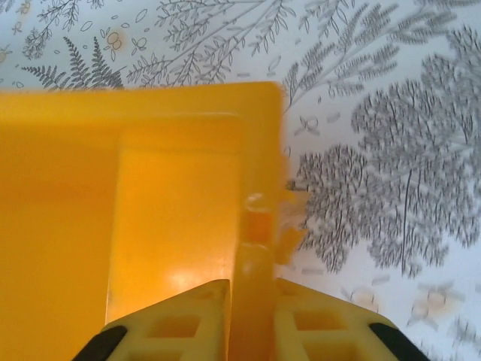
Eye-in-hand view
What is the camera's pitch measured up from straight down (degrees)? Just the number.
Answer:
19
